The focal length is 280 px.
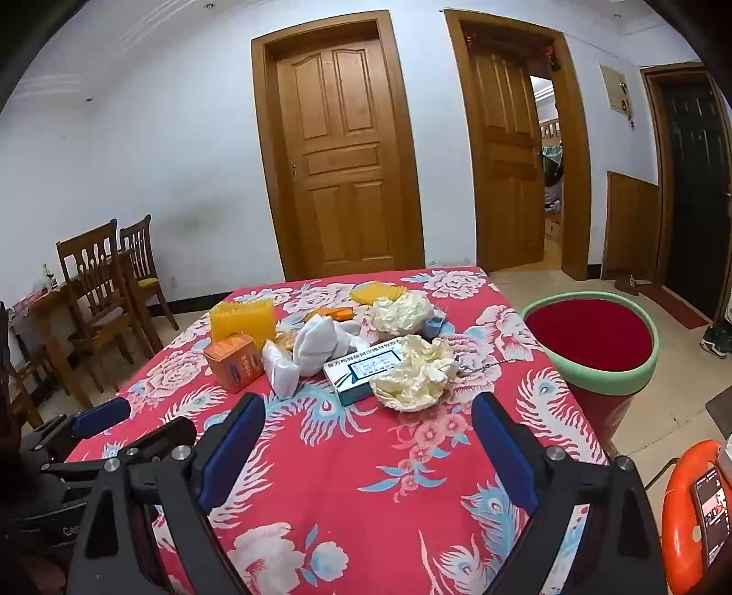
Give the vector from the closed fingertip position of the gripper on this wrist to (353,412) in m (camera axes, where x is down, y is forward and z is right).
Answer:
(0.045, 0.104, -0.012)

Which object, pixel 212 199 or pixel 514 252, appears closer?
pixel 212 199

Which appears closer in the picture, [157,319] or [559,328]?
[559,328]

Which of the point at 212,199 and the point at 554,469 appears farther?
the point at 212,199

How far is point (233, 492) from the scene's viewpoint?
0.162 m

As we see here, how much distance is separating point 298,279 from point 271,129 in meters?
1.107

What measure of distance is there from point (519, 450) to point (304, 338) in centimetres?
21.4

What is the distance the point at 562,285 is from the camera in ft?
5.506

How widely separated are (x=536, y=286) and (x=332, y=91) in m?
1.997

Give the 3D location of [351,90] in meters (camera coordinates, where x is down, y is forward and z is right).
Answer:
(-1.574, 1.469, -0.103)

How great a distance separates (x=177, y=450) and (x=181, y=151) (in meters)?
2.341

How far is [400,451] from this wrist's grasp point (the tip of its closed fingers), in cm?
9.0

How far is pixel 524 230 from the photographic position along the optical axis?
200.2cm

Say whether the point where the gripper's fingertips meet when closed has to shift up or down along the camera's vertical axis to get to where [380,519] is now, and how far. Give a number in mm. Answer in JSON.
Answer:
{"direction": "down", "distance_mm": 87}

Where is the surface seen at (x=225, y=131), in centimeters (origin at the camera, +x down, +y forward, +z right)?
(-129.5, 143.9, -97.2)

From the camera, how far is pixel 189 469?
63 millimetres

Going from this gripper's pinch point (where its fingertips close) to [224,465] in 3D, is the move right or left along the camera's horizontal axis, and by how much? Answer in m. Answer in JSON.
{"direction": "left", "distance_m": 0.046}

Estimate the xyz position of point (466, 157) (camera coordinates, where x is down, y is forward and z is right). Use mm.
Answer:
(-1000, 1460, 621)

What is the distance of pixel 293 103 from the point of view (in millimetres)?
1527

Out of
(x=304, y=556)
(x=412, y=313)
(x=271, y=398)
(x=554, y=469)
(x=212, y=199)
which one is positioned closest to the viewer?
(x=554, y=469)

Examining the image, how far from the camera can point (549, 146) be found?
2.734 meters

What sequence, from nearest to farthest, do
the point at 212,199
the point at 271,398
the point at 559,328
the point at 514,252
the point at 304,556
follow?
the point at 304,556 < the point at 271,398 < the point at 559,328 < the point at 212,199 < the point at 514,252

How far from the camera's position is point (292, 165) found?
1.760 meters

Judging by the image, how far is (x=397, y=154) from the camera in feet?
5.436

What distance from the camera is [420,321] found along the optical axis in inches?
11.95

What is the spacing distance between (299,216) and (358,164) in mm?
575

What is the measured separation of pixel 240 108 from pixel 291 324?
1877 mm
